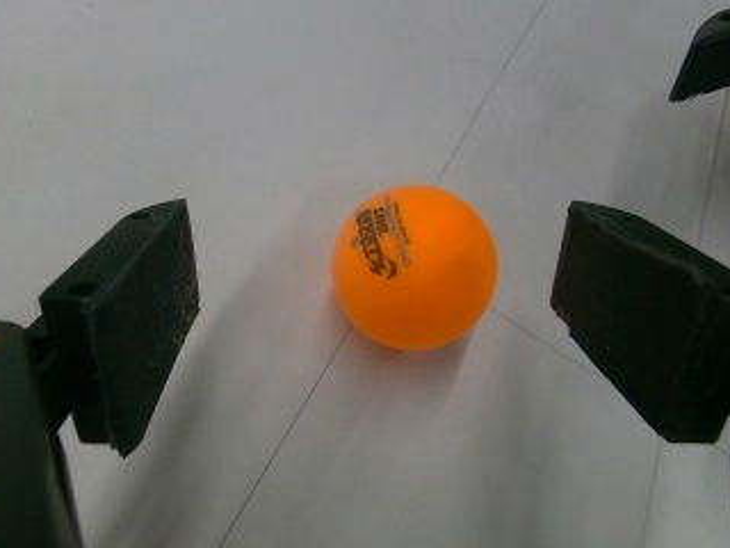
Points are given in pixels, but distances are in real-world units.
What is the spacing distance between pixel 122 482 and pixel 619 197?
0.601 ft

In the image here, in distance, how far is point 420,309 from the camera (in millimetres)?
108

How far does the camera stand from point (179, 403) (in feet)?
0.38

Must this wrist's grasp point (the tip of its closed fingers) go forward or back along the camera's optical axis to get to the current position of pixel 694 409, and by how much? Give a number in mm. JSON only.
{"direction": "back", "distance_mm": 28}

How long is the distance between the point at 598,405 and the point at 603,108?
0.418 ft

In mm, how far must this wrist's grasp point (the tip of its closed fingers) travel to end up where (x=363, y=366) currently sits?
37

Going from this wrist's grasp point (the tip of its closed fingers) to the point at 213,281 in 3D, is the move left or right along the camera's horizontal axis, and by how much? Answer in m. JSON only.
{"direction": "left", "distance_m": 0.040}

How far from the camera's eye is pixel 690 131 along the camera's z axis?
21.6cm

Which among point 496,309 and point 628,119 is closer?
point 496,309

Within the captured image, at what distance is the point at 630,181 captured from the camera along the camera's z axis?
0.629 feet

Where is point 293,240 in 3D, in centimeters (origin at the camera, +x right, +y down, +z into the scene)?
(-2.1, -1.0, 14.2)

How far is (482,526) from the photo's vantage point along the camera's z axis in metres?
0.12

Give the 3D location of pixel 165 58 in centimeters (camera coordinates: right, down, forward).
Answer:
(-6.6, -7.1, 16.0)

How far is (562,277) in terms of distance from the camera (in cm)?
10.7

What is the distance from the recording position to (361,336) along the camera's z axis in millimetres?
135

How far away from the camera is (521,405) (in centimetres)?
13.8

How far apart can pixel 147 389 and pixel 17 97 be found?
0.364 ft

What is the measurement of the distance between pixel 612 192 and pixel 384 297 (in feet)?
0.40

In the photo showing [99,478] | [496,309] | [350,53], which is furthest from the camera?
[350,53]

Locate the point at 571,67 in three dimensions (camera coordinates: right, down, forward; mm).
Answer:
(88, -89, 215)

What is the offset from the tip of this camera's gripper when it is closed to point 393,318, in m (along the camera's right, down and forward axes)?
(0.006, 0.014, 0.002)

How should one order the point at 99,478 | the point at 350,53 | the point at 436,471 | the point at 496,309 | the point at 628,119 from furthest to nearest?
the point at 628,119
the point at 350,53
the point at 496,309
the point at 436,471
the point at 99,478

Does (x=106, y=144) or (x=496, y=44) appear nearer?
(x=106, y=144)

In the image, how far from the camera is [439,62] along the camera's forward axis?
19.4cm

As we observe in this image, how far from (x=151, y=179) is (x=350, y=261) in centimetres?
6.8

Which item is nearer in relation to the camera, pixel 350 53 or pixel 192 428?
pixel 192 428

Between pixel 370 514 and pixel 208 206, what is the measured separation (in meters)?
0.09
